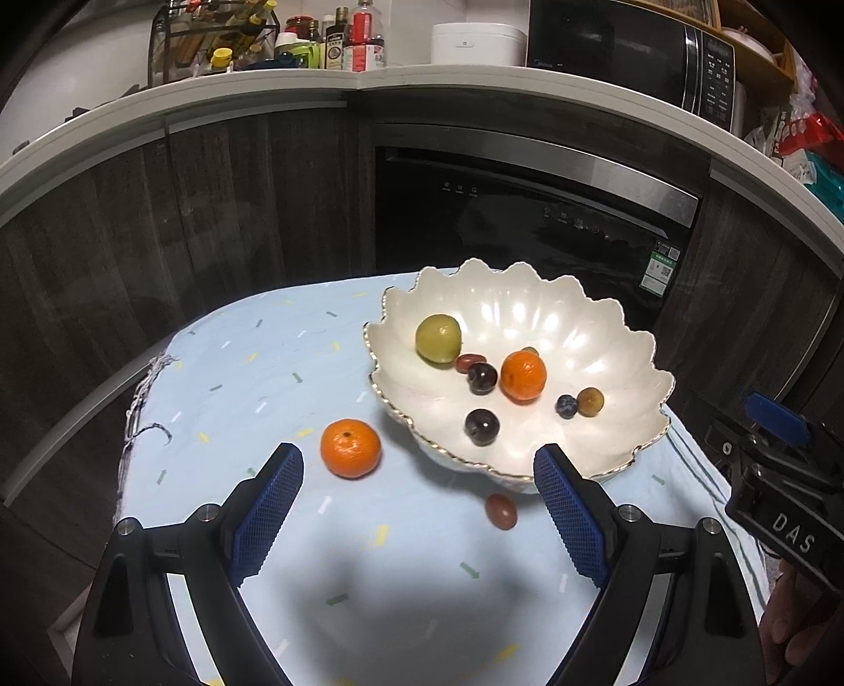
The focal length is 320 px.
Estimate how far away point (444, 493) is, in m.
0.230
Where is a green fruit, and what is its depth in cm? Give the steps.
Location: (438, 334)
Opposite edges: (438, 314), (438, 363)
Apparent span = 363 - 314 = 49 px
Real span ~ 4.7 cm
Distance from the camera = focal length * real span / apparent span = 320 * 4.7 / 49 = 30.7 cm
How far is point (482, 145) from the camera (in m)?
0.440
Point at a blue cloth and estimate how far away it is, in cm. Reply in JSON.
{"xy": [388, 577], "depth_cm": 17.9}
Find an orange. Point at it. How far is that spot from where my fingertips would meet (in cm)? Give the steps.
Where the fingertips would meet: at (414, 443), depth ~ 13.1 cm
Orange: at (349, 444), depth ~ 22.5 cm
Ahead = object depth - fingertip depth = 22.5 - 13.1 = 9.4 cm
Right of the fingertips ~ -4.7 cm
Down from the fingertips ~ 2.7 cm
Total distance = sqrt(ahead**2 + right**2 + down**2) = sqrt(9.4**2 + (-4.7)**2 + 2.7**2) = 10.9 cm
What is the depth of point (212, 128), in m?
0.316
